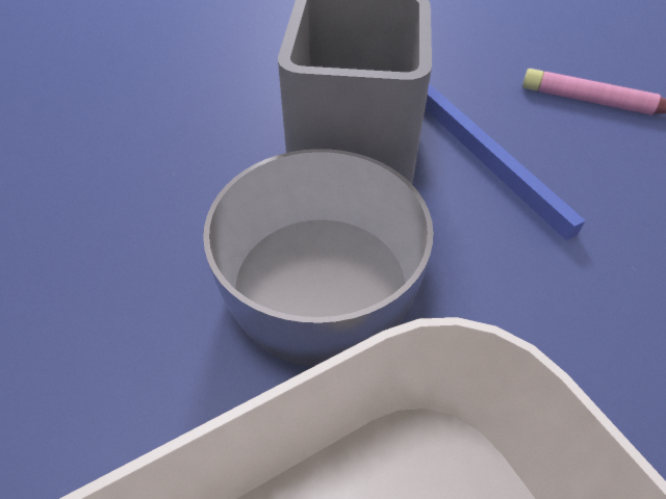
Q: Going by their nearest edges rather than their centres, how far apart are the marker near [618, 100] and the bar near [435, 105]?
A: ~7 centimeters
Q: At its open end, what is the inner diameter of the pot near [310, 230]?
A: ~10 centimeters
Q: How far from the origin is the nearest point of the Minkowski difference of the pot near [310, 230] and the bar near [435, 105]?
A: ~9 centimeters
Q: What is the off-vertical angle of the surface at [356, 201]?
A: ~8 deg
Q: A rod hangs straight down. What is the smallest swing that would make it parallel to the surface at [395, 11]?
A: ~0 deg
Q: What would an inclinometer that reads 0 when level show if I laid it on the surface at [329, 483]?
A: ~0 deg
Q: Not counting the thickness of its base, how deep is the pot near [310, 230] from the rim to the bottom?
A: ~5 centimeters
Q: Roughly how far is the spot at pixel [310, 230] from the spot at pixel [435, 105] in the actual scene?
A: ~14 centimeters
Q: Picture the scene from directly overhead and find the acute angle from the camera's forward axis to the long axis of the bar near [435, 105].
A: ~29 deg
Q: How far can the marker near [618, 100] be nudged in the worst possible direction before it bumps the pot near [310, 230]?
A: ~18 centimeters
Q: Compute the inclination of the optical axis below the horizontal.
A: ~51 deg
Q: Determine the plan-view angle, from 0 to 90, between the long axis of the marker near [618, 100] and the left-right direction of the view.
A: ~21 deg
